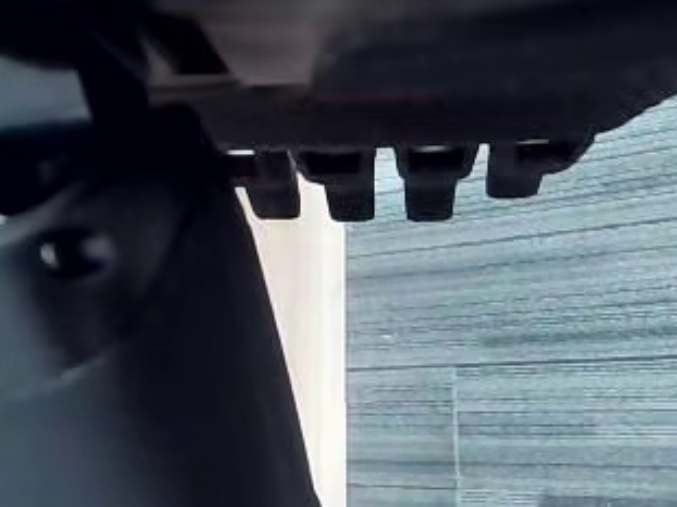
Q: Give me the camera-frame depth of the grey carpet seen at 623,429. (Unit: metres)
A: 0.558
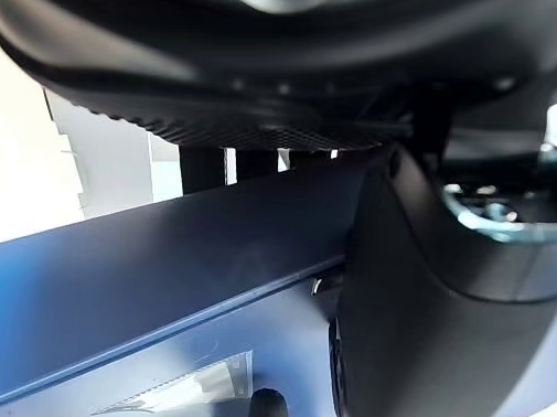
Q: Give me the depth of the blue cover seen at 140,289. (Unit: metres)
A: 0.078
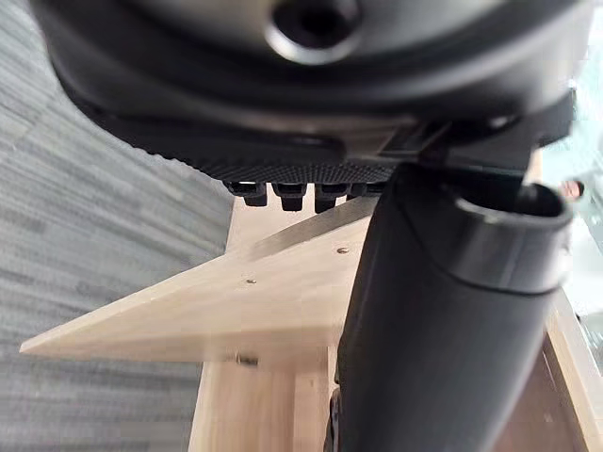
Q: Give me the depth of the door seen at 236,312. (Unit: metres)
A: 0.227
